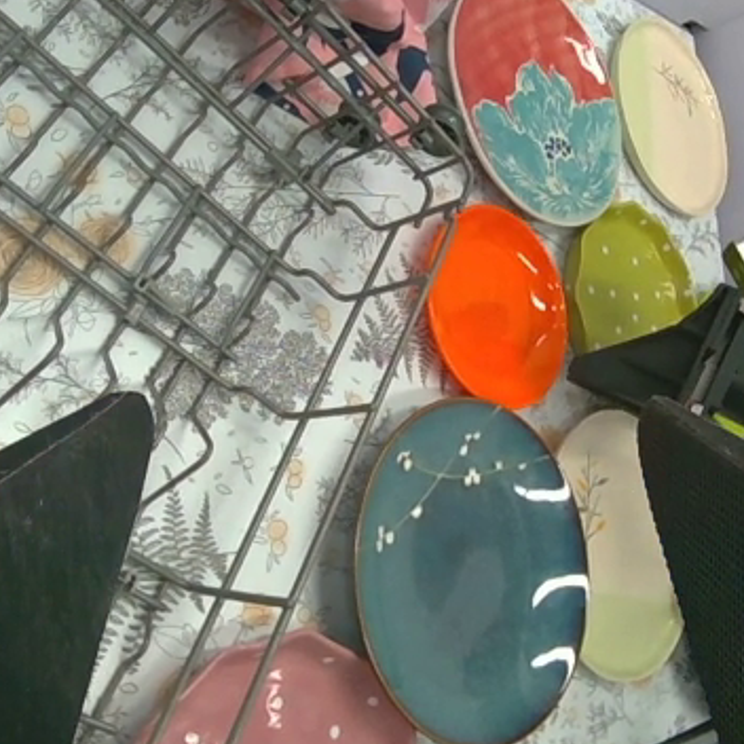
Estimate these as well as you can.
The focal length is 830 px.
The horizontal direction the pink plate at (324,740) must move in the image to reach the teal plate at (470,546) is right.
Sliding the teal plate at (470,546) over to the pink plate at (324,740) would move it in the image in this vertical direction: down.
